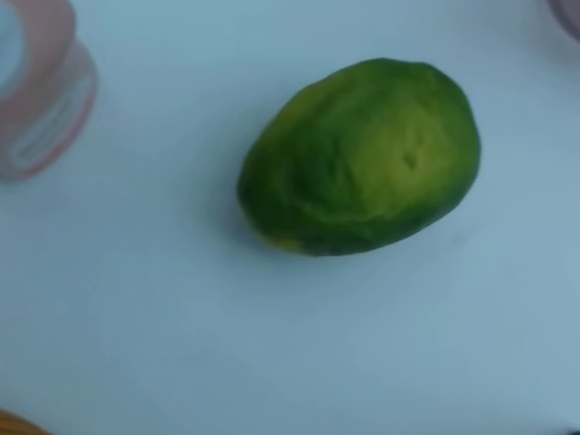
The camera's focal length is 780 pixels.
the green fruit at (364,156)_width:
8 cm
